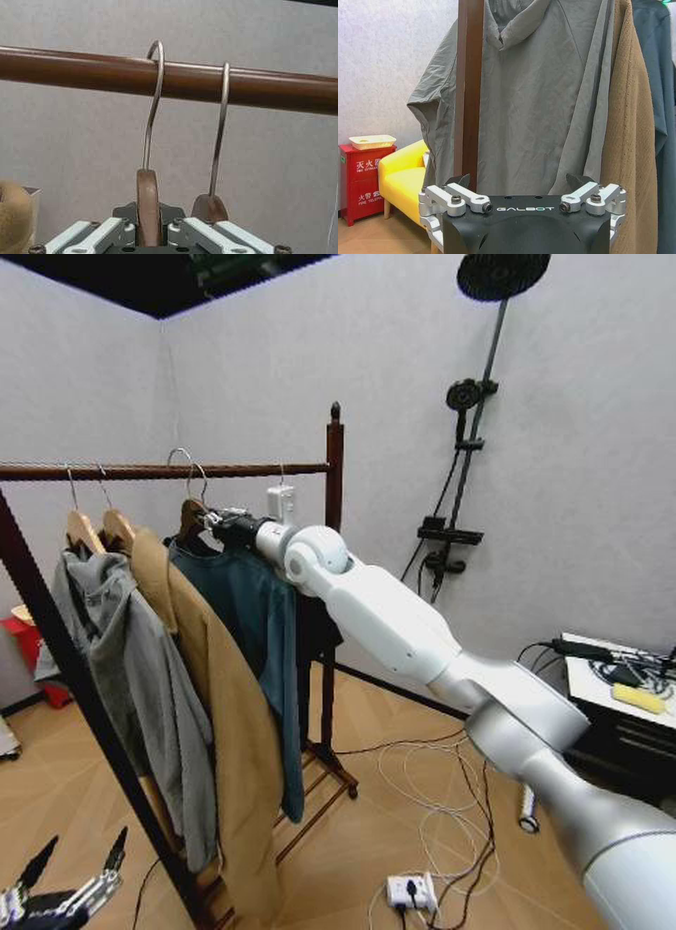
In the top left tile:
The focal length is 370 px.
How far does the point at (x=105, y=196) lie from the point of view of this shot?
93.5 centimetres
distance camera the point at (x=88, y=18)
93.5 centimetres
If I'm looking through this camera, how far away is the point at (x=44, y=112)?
91.4 centimetres
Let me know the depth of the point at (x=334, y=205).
101.7 centimetres
